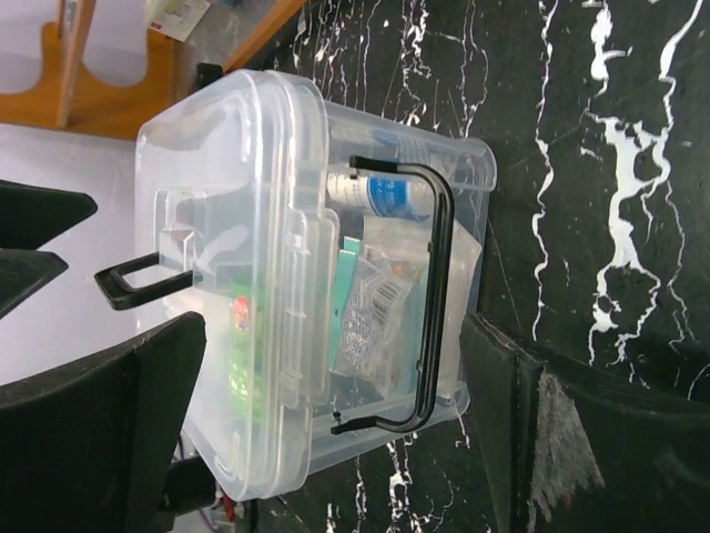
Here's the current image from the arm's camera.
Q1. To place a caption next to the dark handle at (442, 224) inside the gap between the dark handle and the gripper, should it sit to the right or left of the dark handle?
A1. left

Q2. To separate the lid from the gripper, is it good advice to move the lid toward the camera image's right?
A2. no

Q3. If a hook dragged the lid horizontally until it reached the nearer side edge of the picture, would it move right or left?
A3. left

